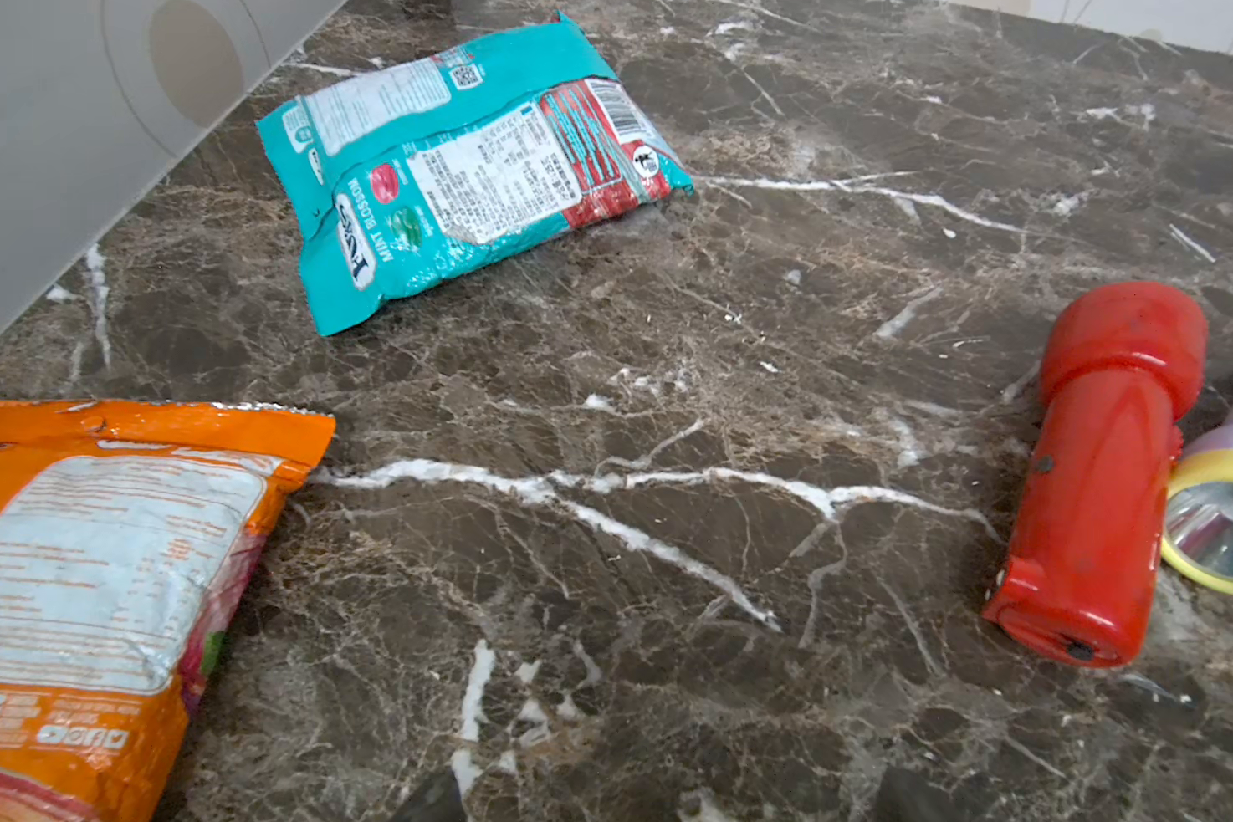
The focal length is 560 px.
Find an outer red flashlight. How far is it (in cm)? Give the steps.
Location: (1124, 353)
Endpoints: (1055, 659), (1144, 283)
Size in pixels = sqrt((1144 - 1055)**2 + (659 - 283)**2) = 386 px
Physical size ~ 12.3 cm
Distance = focal length * physical size / size in pixels = 560 * 12.3 / 386 = 17.8 cm
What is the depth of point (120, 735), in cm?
13.1
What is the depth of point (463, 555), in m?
0.182
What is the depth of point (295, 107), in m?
0.264
